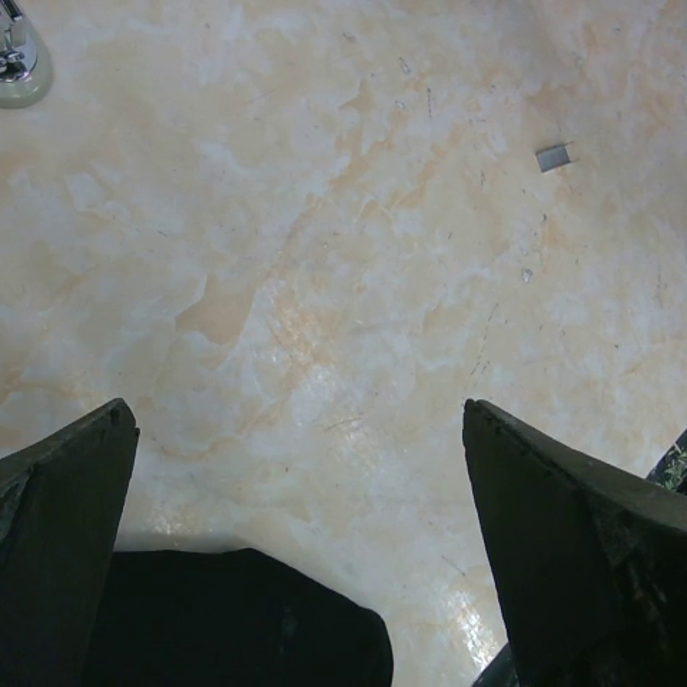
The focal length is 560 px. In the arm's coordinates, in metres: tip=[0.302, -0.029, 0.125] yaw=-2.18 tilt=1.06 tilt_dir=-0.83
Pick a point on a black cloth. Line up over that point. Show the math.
Black cloth: at (236, 619)
Where the gripper would land: (213, 422)
Offset right in the picture ≈ 0.009 m
Offset up in the picture ≈ -0.084 m
Picture right, in the arm's axes = (cos(yaw), sin(yaw)) = (cos(-2.18), sin(-2.18)) = (-0.572, -0.820)
Picture up, in the arm's axes = (-sin(yaw), cos(yaw)) = (0.820, -0.572)
Move = offset right × picture right + offset up × picture up = 0.009 × (-0.572, -0.820) + (-0.084) × (0.820, -0.572) = (-0.074, 0.041) m
Goal = tip + move = (0.302, -0.029) + (-0.074, 0.041) = (0.228, 0.012) m
Length of the move = √((-0.074)² + 0.041²) = 0.085 m
Lined up already (within 0.02 m)? 0.085 ≥ 0.02, so no
